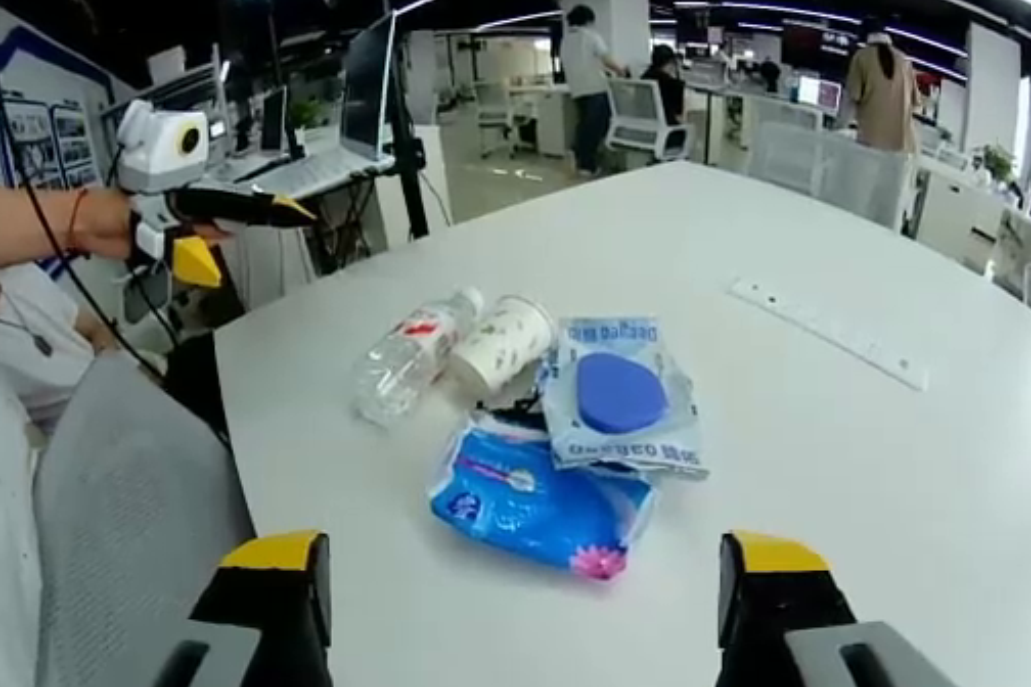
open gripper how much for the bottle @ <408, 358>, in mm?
56 millimeters
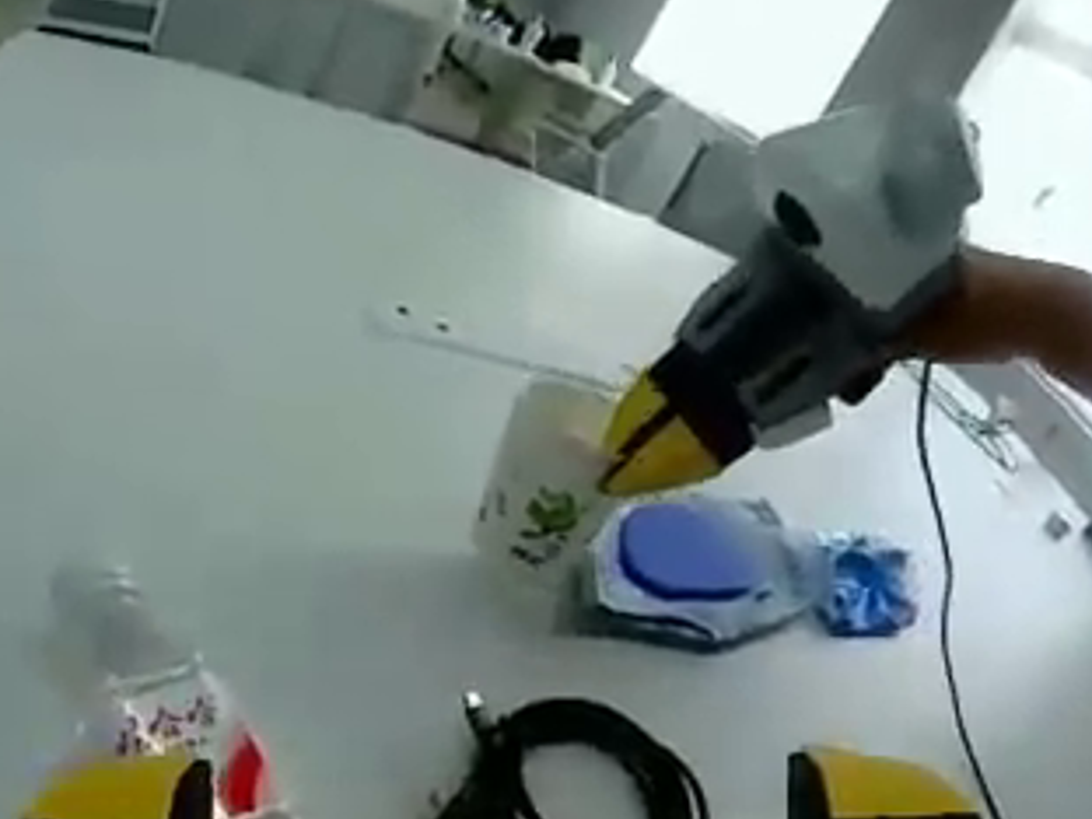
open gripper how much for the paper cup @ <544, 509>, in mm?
54 millimeters
